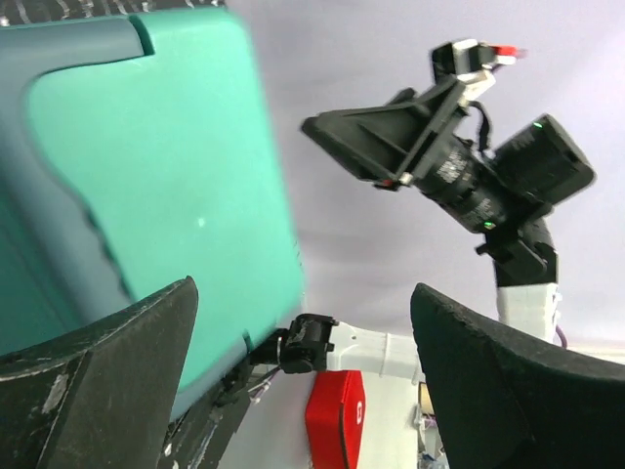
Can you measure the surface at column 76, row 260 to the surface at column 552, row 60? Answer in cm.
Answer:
71.6 cm.
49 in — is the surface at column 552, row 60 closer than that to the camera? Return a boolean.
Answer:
True
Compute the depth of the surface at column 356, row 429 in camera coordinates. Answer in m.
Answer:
1.014 m.
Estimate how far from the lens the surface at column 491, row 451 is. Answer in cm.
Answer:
8.0 cm.
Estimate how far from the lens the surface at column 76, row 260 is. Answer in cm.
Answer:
16.9 cm.
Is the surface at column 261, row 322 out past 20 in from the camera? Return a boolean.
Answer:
False
